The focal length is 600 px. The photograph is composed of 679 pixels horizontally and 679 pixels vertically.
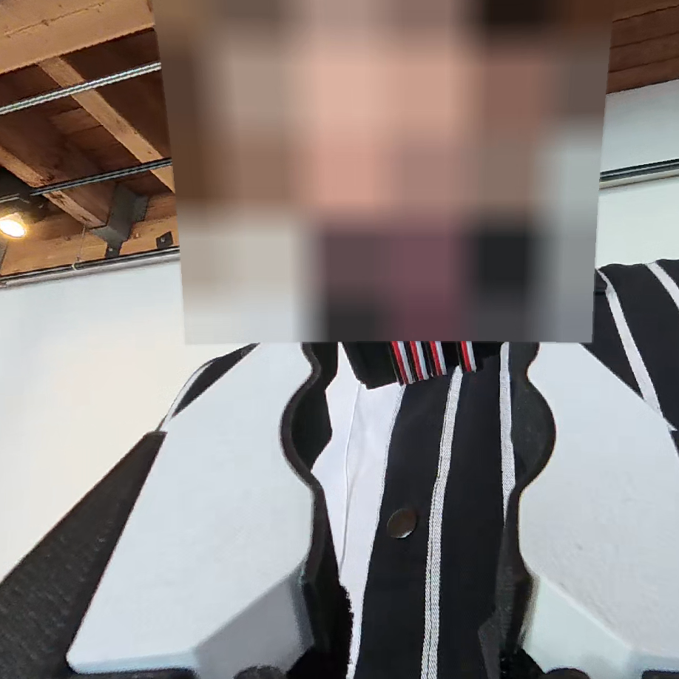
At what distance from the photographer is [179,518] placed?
0.082 metres

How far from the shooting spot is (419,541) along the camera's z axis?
0.266 metres

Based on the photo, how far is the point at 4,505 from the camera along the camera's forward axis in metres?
3.289

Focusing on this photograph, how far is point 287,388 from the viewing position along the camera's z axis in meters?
0.105

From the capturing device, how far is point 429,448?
281mm

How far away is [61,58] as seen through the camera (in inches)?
102.81

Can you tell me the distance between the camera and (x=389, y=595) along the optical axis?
0.259 m
